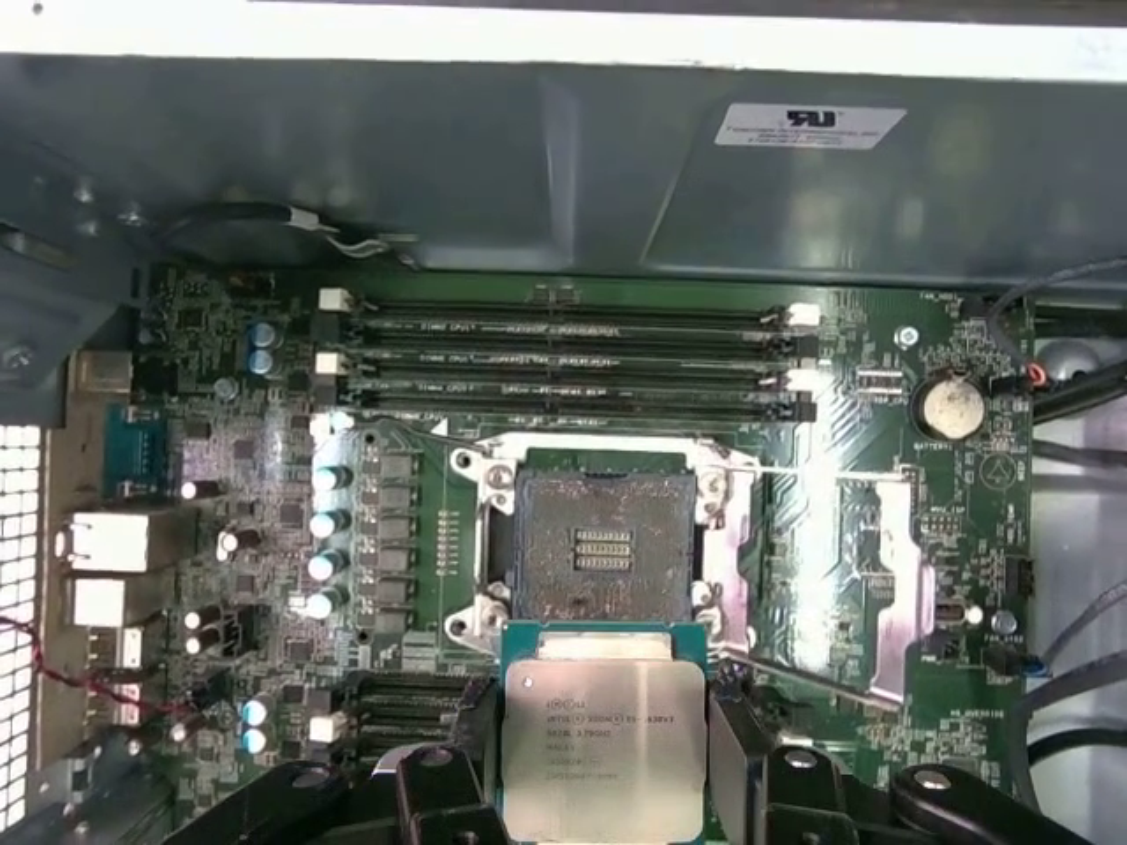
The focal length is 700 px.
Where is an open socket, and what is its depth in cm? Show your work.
Pixel: (597, 548)
Opposite edges: (513, 534), (702, 545)
Apparent size = √((702 − 513)² + (545 − 534)²) = 189 px
Actual size ≈ 6.2 cm
Depth = focal length × actual size ÷ apparent size = 700 × 6.2 ÷ 189 = 23.0 cm
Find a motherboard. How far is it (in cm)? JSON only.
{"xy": [846, 529], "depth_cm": 23.3}
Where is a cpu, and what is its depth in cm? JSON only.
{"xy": [603, 742], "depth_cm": 14.6}
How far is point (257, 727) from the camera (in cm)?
22.8
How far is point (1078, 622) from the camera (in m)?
0.191
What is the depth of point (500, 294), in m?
0.235
